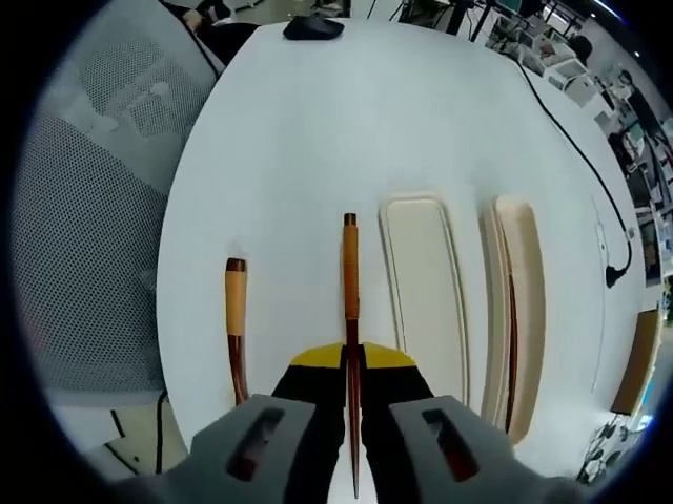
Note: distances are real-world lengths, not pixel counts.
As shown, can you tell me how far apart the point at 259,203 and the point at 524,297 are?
233 millimetres

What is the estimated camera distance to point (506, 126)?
8.05 inches

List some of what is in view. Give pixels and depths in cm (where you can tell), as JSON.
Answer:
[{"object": "dark stick", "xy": [513, 347], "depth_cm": 13.6}, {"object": "empty tray", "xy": [421, 284], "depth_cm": 15.3}, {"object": "thin chopstick", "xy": [350, 284]}, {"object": "black mouse", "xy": [313, 27]}, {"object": "white table", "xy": [305, 147], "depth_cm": 17.7}, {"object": "spoon handle", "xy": [236, 319], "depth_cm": 13.6}]

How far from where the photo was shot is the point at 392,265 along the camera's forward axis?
156 millimetres

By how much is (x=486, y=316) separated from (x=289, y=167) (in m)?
0.203

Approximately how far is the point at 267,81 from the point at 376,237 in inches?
9.12

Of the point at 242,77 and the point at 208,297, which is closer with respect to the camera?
the point at 208,297

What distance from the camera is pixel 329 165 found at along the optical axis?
0.174m

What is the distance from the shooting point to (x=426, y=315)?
0.148m

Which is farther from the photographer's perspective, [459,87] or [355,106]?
[459,87]

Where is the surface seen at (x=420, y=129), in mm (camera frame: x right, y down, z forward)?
(71, -114, 188)

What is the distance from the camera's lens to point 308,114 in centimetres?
18.7

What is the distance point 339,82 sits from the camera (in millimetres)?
203

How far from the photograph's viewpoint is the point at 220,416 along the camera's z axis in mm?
120

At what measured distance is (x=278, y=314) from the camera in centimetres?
14.5

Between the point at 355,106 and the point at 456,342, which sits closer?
the point at 456,342

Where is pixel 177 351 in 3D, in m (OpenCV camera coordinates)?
(-0.145, 0.090, 0.131)

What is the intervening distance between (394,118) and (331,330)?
198mm
